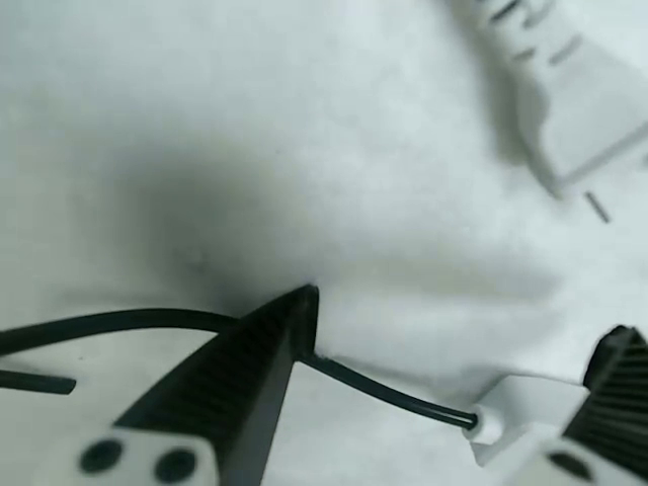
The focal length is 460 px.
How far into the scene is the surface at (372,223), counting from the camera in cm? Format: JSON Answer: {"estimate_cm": 9.9}
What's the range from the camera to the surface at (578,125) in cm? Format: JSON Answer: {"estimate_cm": 7.4}
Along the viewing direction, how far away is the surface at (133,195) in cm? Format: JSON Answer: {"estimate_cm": 9.3}
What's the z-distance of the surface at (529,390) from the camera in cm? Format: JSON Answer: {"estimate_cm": 13.5}
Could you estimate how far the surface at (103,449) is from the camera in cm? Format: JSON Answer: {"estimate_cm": 7.1}
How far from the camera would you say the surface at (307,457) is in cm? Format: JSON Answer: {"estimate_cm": 16.7}
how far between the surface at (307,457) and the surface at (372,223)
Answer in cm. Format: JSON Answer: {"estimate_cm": 10.8}
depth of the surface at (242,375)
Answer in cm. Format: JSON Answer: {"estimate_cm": 9.2}
